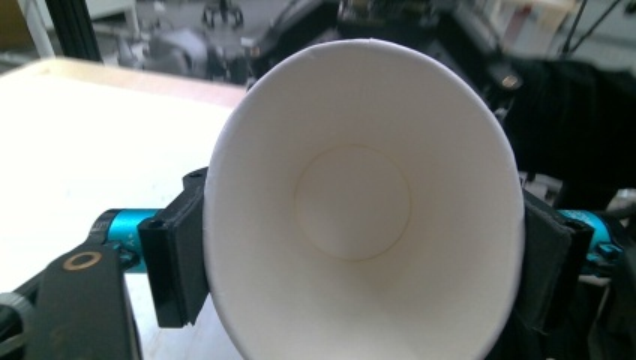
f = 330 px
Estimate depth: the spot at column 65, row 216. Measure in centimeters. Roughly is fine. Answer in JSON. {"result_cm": 28}
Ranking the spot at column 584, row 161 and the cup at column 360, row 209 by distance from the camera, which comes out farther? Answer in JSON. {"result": "spot at column 584, row 161"}
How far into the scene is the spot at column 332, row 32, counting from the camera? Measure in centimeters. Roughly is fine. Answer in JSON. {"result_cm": 17}
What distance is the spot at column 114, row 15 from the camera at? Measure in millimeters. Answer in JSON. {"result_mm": 2384}
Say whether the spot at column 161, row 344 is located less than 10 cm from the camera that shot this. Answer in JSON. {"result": false}
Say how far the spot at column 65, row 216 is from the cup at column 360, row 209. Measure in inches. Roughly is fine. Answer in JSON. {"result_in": 11}
